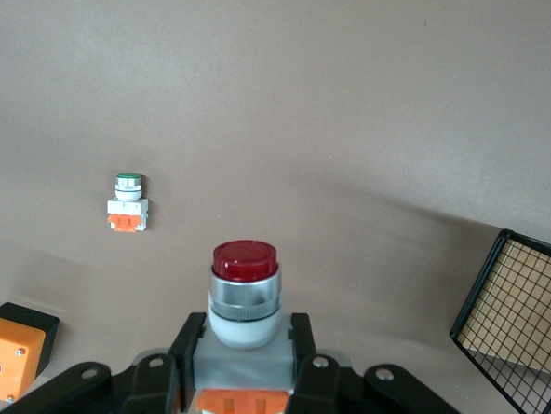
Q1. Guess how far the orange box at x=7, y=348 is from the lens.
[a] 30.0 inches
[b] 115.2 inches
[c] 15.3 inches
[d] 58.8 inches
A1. [c]

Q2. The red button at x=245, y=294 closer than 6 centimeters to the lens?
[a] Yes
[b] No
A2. [b]

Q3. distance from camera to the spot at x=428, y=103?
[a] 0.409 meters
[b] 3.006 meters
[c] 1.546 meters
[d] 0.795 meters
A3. [a]

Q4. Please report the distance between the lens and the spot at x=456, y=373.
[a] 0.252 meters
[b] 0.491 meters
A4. [b]

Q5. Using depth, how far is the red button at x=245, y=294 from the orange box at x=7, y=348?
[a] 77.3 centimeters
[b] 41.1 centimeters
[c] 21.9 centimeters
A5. [b]

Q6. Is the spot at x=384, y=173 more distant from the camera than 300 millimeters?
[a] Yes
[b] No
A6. [a]

